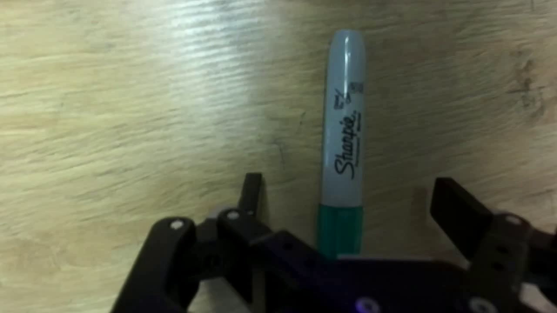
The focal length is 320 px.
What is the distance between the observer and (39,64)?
152 millimetres

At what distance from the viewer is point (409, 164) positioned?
17.2cm

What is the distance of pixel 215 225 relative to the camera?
118mm

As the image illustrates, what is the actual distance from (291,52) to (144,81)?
75mm

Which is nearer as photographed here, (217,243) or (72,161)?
(217,243)

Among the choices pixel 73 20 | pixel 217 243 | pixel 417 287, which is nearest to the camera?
pixel 417 287

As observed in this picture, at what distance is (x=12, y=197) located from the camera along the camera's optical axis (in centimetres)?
15.6

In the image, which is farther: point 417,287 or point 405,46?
point 405,46

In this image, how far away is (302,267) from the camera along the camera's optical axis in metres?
0.083

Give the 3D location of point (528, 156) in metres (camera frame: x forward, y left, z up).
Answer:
(0.178, -0.137, 0.001)

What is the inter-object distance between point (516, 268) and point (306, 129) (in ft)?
0.345

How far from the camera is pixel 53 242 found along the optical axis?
0.160 meters

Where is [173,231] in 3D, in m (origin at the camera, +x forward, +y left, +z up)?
(0.104, 0.035, -0.024)

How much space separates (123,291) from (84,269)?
10.4 centimetres

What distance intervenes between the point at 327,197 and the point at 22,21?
0.167 m

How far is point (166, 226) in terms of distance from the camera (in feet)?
0.349

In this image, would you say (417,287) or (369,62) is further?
(369,62)

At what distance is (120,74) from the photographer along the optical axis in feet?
0.511

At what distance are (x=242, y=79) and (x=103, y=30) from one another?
70 millimetres

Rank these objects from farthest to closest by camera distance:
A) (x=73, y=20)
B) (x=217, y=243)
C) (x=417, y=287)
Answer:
(x=73, y=20) > (x=217, y=243) > (x=417, y=287)

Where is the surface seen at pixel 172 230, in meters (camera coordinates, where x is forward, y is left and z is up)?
(0.104, 0.036, -0.024)

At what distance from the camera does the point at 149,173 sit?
0.528 ft

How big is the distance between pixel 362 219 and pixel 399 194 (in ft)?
0.090
